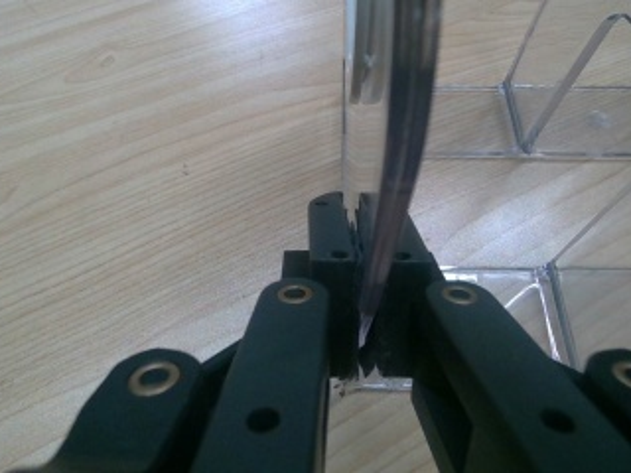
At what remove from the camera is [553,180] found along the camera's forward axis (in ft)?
0.61

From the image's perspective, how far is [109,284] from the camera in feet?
0.56

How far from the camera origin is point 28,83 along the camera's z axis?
0.23m

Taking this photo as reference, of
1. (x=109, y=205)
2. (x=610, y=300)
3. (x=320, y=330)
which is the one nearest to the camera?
(x=320, y=330)

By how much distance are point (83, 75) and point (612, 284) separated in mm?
266

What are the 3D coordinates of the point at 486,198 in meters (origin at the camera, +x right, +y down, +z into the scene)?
(0.074, -0.017, 0.182)

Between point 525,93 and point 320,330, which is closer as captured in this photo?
point 320,330

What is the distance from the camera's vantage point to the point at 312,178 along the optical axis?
19.1cm

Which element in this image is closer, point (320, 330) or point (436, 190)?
point (320, 330)

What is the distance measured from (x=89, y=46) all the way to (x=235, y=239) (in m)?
0.15

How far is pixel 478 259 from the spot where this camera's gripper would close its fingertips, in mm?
86

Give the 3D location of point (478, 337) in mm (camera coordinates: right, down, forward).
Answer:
(25, 16, 65)

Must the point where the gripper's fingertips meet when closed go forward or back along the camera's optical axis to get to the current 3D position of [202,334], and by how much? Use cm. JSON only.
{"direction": "forward", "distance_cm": 5.3}

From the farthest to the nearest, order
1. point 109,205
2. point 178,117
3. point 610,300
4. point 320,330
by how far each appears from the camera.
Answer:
1. point 178,117
2. point 109,205
3. point 610,300
4. point 320,330

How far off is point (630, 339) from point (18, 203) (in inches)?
10.02

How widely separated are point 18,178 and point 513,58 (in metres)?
0.25

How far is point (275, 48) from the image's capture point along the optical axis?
9.06 inches

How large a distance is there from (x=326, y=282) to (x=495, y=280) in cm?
10.6

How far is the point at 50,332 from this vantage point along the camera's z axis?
0.537 ft

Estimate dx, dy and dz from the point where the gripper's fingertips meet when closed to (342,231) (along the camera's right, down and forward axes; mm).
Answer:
(-1, 4, -10)

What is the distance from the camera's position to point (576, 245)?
0.560 ft

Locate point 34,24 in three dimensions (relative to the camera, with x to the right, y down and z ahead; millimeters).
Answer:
(-161, -121, 247)

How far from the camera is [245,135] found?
0.667ft

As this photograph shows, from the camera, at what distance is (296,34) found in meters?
0.23

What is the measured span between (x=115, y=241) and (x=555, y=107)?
212mm

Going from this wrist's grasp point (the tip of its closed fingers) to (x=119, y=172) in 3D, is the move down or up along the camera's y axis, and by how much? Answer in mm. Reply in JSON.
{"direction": "up", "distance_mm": 25}

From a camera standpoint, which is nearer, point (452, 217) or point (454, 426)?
point (454, 426)
